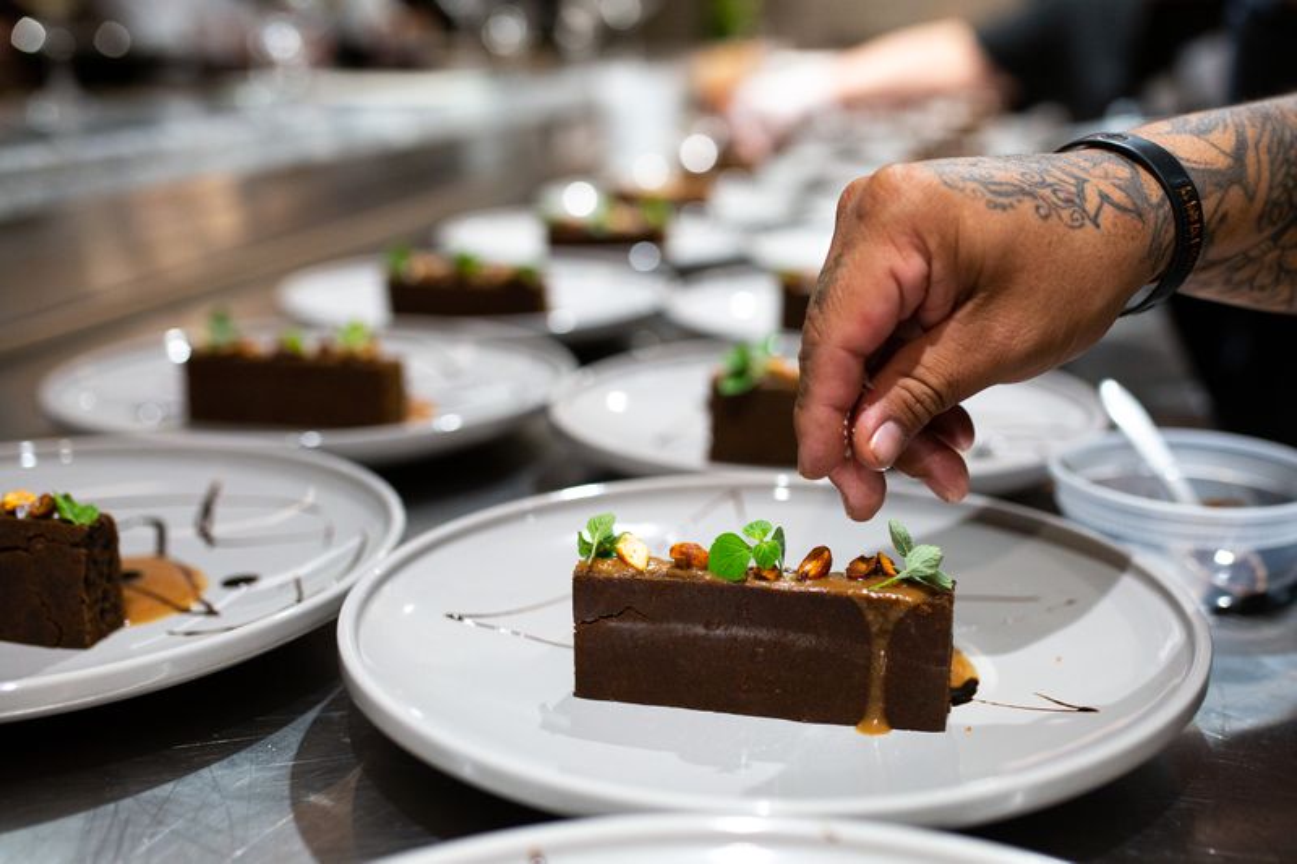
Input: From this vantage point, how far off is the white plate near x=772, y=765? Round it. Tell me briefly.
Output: Depth: 20 inches.
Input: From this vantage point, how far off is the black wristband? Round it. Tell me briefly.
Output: Depth: 22 inches.
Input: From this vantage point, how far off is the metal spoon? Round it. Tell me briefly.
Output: Depth: 27 inches.
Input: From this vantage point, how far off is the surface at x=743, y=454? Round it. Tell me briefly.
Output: Depth: 29 inches.
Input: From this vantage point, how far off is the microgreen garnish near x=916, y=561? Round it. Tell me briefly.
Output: Depth: 21 inches.
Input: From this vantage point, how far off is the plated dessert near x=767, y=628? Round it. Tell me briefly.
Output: Depth: 21 inches.
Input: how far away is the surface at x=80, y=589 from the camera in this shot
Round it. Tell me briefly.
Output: I'd estimate 22 inches.
